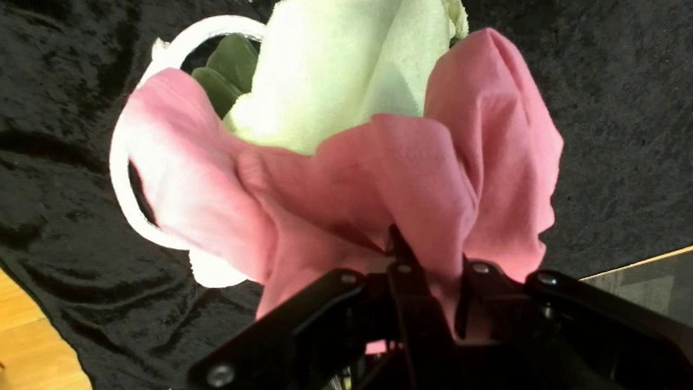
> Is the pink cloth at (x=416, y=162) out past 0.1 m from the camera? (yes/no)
yes
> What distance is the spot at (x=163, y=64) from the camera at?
29.7 cm
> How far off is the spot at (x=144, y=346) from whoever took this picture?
42.9 cm
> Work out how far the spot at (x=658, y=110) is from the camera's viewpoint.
35.5 cm
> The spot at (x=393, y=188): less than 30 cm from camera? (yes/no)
yes
